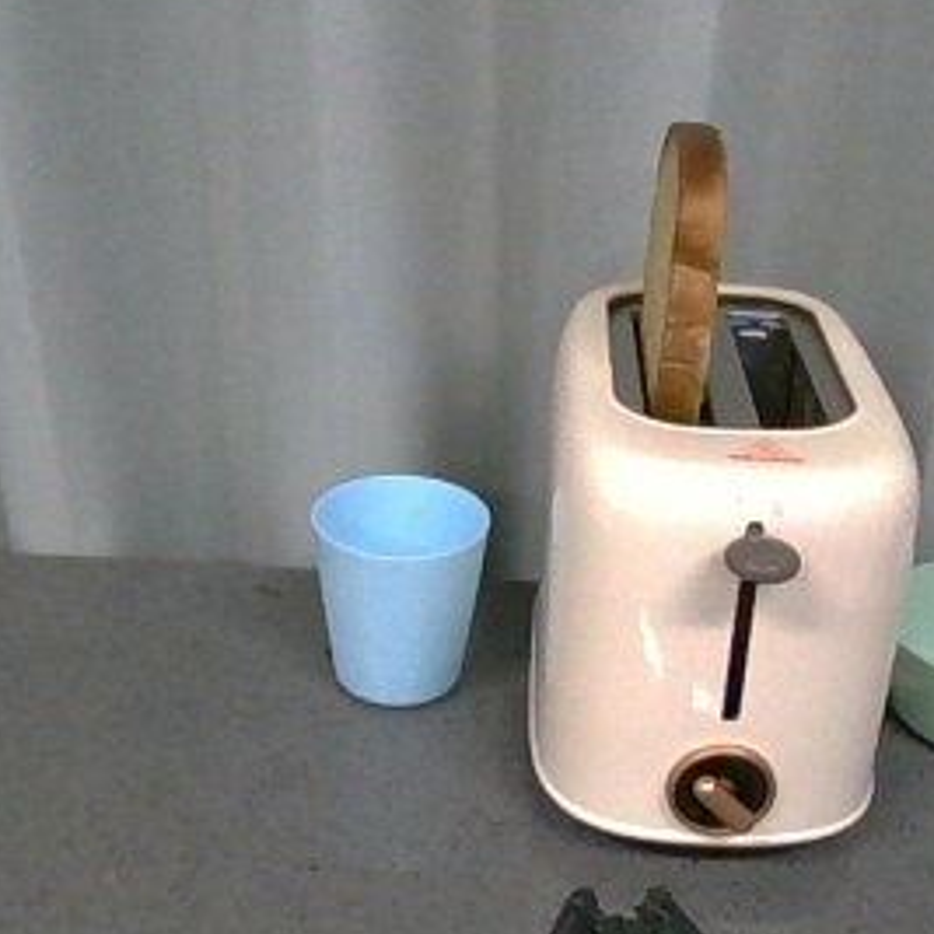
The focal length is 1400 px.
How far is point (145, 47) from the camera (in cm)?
62.3
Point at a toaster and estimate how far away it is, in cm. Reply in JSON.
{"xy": [729, 557], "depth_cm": 44.6}
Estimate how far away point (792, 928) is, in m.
0.52
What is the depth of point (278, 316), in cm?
67.4
